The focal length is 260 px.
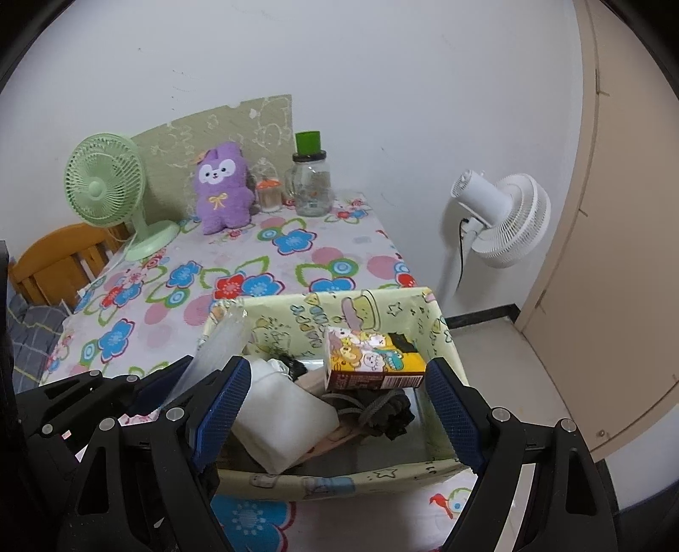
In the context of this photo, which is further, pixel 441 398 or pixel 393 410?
pixel 393 410

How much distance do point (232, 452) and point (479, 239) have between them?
731 mm

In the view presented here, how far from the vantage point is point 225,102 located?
471 mm

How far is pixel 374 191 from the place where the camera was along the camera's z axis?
69.4 centimetres

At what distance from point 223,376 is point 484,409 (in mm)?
100

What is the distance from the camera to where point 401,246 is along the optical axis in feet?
2.713

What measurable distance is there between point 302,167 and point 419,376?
472 millimetres

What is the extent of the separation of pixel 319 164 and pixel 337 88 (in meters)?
0.232

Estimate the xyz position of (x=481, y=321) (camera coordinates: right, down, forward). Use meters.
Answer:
(0.764, 0.162, 1.234)

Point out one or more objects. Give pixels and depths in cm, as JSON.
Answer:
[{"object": "packet", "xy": [221, 344], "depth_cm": 15.4}, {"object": "box", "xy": [339, 480], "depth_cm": 11.3}, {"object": "colourful carton", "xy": [374, 361], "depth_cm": 17.3}, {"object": "white soft pack", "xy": [284, 424], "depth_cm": 15.2}]

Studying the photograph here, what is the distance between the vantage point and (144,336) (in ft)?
1.042

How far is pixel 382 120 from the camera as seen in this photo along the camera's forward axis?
564mm

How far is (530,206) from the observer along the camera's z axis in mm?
478

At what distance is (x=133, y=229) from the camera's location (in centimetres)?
61.7

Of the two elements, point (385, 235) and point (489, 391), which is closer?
point (385, 235)

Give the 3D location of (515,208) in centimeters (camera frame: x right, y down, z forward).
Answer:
(45.5, -21.1, 53.1)

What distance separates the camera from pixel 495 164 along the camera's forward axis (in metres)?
0.662

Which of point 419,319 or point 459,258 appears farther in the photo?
point 459,258
